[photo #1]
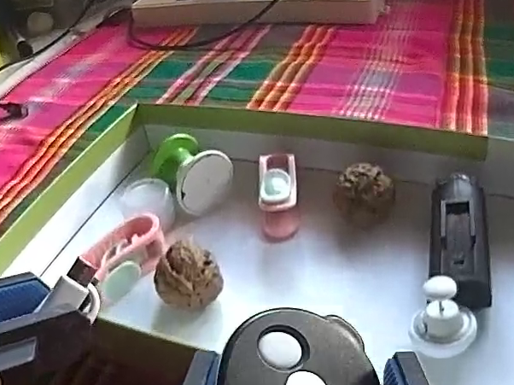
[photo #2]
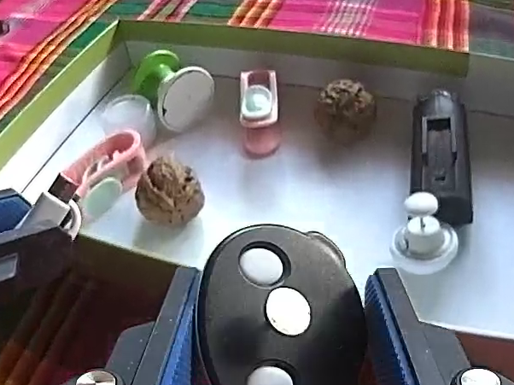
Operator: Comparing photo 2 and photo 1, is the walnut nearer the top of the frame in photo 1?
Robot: no
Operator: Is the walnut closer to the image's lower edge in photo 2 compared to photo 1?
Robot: no
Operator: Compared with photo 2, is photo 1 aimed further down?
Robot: no
